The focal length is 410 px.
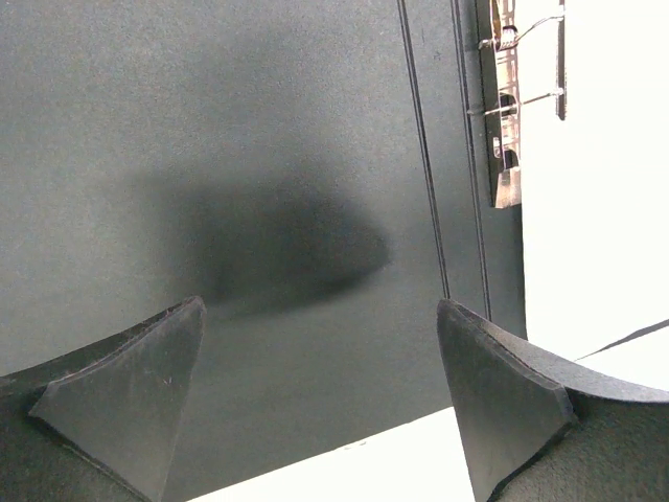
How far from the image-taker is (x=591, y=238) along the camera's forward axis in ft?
0.643

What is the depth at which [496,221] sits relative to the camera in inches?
7.17

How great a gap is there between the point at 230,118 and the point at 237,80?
0.043ft

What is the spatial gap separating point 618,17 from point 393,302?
0.473ft

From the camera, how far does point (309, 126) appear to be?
15.0cm

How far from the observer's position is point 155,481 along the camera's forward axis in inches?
4.33

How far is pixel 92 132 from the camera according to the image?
0.446 feet

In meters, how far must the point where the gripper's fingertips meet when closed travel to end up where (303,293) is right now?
0.028

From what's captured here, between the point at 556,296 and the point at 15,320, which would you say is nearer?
the point at 15,320

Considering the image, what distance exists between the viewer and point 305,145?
5.99 inches

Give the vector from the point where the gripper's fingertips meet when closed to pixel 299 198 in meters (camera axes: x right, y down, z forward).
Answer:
(-0.008, -0.041, 0.010)

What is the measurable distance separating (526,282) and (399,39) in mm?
126

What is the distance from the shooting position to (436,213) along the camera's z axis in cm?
17.5

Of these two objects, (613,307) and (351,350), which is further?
(613,307)

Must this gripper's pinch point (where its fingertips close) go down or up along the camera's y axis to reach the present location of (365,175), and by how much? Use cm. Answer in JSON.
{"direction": "up", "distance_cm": 5.1}

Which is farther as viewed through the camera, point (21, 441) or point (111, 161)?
point (111, 161)

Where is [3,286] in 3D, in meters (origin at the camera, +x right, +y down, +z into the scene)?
(-0.124, 0.011, 0.150)

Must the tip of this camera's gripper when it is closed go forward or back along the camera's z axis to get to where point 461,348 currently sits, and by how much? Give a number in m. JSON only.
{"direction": "back", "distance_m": 0.029}

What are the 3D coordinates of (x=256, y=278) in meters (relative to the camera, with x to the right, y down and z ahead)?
(-0.034, 0.009, 0.169)

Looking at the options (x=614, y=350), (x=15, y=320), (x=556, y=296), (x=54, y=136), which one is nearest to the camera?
(x=54, y=136)

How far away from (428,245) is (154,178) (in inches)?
4.45

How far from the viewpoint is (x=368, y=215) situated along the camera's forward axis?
0.168m

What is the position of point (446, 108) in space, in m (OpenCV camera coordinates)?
(0.042, -0.057, 0.158)

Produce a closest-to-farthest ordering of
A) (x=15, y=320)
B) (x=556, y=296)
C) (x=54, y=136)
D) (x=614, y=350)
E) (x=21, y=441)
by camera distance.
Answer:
(x=21, y=441)
(x=54, y=136)
(x=15, y=320)
(x=556, y=296)
(x=614, y=350)

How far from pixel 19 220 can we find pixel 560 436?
17.2cm

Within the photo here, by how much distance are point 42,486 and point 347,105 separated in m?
0.135

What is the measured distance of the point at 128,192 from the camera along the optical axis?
0.146 meters
